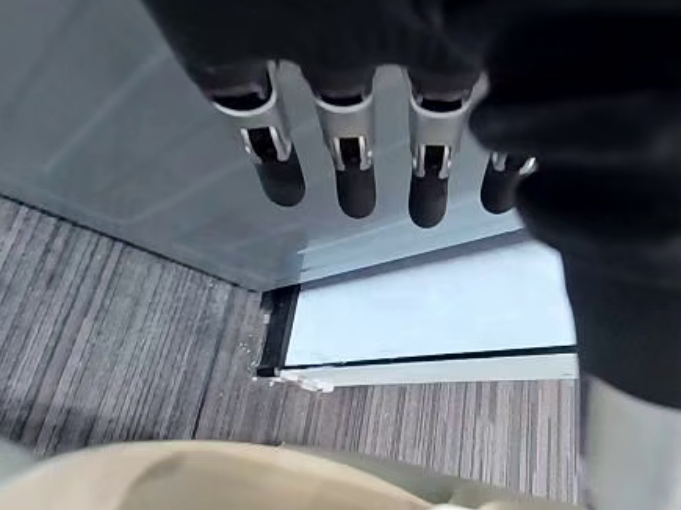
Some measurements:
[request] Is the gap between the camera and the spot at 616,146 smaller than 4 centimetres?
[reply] No.
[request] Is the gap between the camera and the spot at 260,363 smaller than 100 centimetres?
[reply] Yes.
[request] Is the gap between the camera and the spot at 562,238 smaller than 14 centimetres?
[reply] Yes.
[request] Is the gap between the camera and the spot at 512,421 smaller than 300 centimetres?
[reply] Yes.
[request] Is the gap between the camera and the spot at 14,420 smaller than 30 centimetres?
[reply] No.
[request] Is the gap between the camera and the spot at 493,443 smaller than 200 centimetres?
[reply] Yes.
